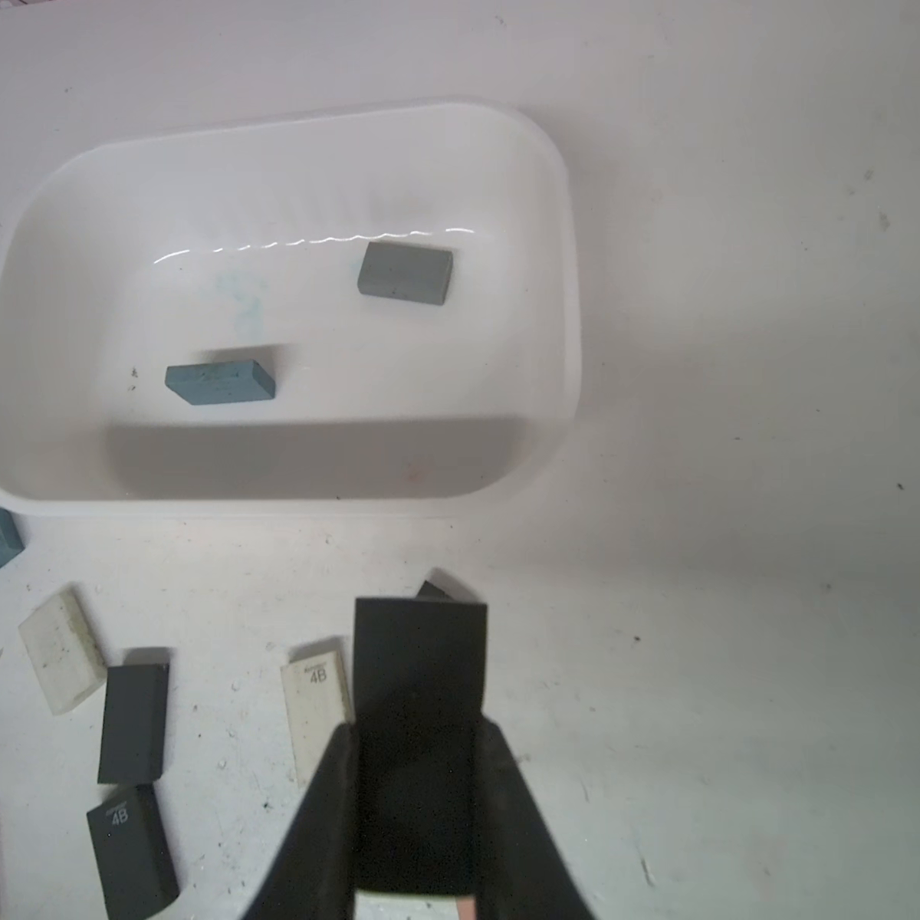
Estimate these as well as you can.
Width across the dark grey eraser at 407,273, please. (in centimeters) 2.8 centimeters
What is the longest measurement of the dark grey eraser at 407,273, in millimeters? It comes to about 46 millimeters.
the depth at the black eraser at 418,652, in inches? Its depth is about 3.7 inches.
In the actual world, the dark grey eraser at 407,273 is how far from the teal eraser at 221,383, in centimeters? Just about 10.5 centimeters.
